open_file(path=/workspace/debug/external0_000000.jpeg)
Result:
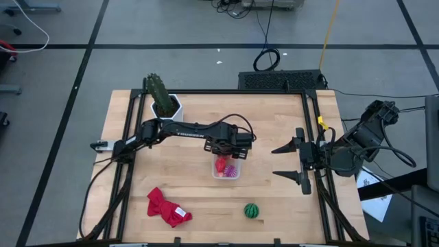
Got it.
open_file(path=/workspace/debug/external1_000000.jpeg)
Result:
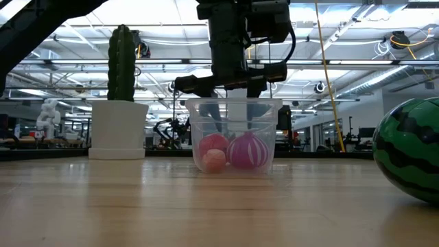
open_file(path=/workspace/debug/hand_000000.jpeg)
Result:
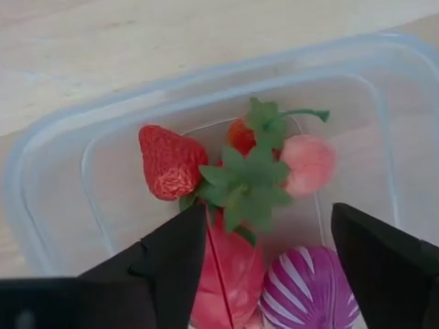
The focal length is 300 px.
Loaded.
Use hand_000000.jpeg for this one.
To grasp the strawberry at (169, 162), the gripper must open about 2.9 cm.
